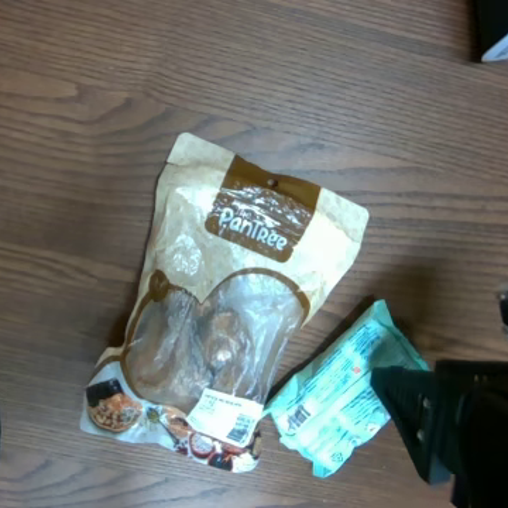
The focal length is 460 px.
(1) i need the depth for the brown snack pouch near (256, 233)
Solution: 333mm
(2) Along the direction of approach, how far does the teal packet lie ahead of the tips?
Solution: 187mm
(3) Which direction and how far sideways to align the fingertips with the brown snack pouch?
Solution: 32mm to the right
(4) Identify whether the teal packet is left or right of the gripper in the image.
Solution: right
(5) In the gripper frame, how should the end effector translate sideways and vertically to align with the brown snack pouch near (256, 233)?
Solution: 32mm to the right and 60mm down
